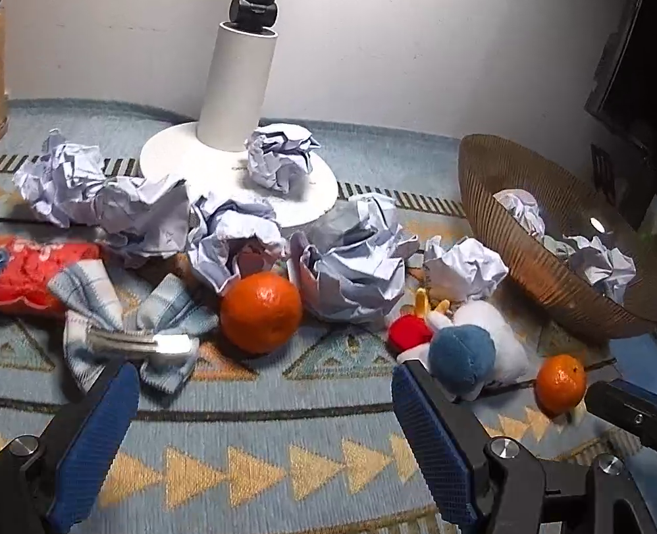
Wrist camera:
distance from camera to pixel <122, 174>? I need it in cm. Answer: 27.5
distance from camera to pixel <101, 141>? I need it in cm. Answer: 29.8
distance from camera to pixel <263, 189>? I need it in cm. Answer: 28.7
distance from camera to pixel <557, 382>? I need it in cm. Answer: 22.9
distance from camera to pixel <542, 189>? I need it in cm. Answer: 44.2
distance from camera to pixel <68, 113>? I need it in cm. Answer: 31.0
